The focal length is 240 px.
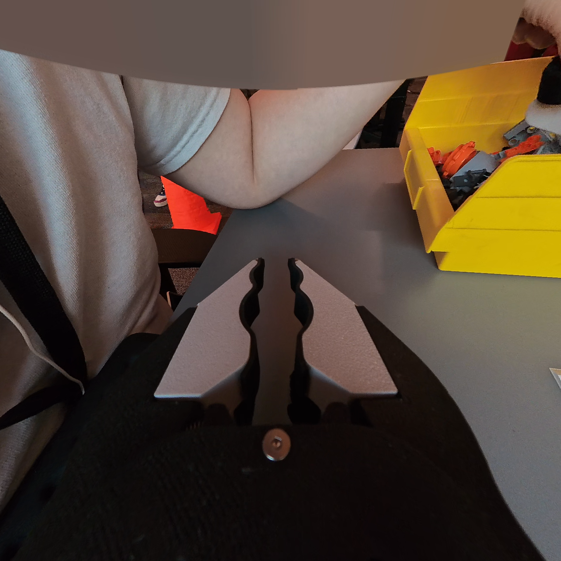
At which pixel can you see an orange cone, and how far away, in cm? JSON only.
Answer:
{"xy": [191, 206], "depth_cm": 128.1}

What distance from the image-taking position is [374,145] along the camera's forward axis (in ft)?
5.753

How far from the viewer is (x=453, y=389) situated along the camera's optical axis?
147 millimetres

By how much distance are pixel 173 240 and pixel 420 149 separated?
0.392m

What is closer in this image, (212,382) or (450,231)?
(212,382)

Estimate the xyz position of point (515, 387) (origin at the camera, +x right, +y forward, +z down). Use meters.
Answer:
(0.143, 0.143, 0.065)

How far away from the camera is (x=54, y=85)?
0.143 m

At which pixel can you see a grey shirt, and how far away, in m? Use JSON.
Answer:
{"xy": [60, 197], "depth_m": 0.149}

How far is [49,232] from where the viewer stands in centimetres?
14.6

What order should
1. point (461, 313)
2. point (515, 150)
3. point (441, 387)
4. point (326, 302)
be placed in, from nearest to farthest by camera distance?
point (441, 387) < point (326, 302) < point (461, 313) < point (515, 150)

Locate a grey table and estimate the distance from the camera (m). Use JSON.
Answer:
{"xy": [425, 318], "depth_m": 0.179}

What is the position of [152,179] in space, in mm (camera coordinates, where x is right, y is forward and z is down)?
(-1082, 1992, -855)

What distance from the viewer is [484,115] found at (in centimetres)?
26.4

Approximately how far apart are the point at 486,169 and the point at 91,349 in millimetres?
405

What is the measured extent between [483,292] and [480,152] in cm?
17.6

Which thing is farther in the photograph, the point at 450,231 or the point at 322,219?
the point at 322,219

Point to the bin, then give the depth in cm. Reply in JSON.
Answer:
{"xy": [500, 227], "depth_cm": 15.8}

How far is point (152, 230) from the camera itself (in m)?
0.450

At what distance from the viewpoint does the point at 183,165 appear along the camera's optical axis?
0.776 feet

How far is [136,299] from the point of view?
0.204m

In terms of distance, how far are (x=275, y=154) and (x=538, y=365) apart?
0.266 m
